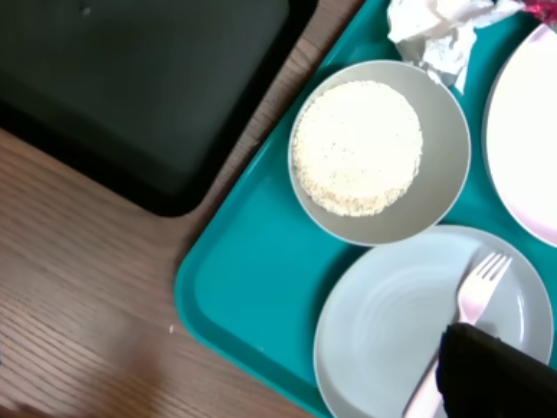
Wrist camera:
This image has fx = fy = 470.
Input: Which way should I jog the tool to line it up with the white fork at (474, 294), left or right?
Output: right
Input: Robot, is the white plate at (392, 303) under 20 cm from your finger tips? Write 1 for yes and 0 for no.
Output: 0
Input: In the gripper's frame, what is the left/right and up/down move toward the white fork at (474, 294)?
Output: right 19.8 cm, then down 16.9 cm
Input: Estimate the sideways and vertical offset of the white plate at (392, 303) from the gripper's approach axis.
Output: right 13.4 cm, then down 17.5 cm
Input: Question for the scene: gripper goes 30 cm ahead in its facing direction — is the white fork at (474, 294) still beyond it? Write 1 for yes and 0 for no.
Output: 0
